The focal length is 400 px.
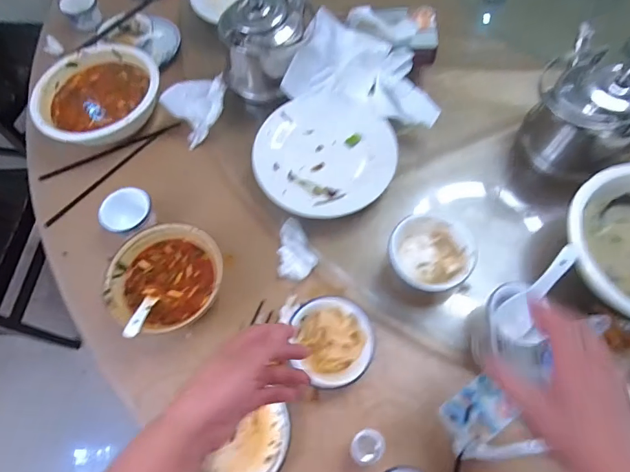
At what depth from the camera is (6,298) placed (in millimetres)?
1062

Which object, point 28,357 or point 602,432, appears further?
point 28,357

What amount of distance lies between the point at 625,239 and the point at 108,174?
798 millimetres

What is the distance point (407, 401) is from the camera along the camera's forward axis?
0.53 metres

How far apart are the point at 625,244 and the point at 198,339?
59.2 cm

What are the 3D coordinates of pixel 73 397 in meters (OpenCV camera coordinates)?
(-1.074, 0.717, 1.797)

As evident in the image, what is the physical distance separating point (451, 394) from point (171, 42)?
0.81 meters

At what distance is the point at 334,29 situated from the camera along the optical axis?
2.151 feet

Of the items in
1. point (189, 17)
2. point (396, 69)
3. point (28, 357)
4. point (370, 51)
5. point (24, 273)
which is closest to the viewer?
point (370, 51)

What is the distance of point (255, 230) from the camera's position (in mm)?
649

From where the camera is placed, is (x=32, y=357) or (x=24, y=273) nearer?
(x=24, y=273)

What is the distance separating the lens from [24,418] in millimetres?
1742

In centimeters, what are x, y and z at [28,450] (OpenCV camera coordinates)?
(-125.9, 94.4, 177.4)

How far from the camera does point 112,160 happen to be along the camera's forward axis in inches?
28.29

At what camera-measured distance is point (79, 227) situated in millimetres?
667

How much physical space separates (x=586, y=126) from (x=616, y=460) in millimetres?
410

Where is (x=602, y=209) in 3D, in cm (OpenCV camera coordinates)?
(38.8, -3.5, 54.6)

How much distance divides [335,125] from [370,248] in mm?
212

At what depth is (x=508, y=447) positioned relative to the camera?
1.572ft

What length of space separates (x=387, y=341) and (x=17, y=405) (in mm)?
1871

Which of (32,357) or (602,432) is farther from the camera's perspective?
(32,357)

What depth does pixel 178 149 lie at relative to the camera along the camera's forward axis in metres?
0.72

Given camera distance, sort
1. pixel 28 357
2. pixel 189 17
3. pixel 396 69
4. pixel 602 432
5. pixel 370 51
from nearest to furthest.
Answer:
pixel 602 432, pixel 370 51, pixel 396 69, pixel 189 17, pixel 28 357
